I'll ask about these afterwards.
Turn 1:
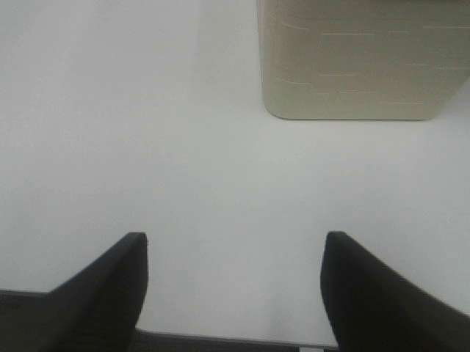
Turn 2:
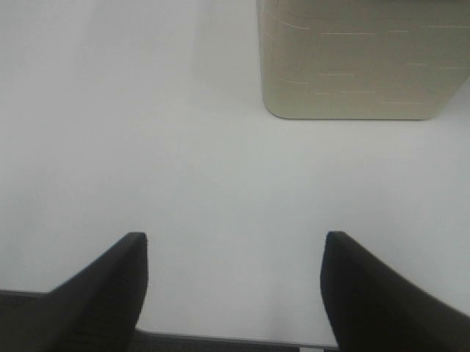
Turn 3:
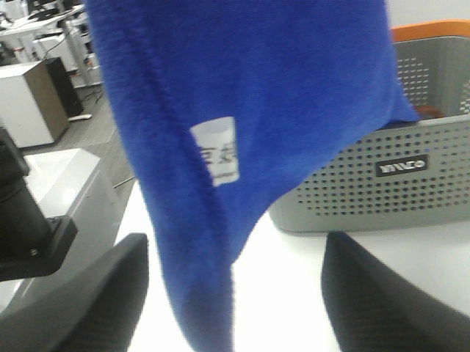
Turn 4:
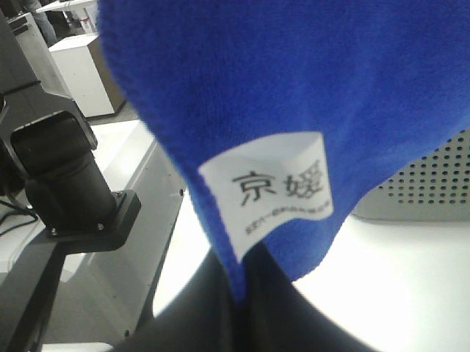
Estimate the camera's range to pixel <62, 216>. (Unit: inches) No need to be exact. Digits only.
18
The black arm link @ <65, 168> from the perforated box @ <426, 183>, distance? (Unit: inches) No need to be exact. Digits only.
16
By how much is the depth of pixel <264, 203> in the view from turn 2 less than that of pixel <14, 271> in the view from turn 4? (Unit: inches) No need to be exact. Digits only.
4
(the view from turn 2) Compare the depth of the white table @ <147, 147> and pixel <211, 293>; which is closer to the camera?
pixel <211, 293>
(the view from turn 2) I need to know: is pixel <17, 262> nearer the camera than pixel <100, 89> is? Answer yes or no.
yes
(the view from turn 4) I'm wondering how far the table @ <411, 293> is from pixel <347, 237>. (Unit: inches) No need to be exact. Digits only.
4
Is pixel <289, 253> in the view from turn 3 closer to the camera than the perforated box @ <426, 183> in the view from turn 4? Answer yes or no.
no
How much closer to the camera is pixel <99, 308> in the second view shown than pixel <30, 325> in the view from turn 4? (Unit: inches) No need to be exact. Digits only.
13
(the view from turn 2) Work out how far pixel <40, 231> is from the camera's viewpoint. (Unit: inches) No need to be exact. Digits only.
13
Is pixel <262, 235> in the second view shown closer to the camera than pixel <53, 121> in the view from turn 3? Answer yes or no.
yes
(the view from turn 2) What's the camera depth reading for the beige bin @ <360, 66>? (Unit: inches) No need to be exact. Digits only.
13
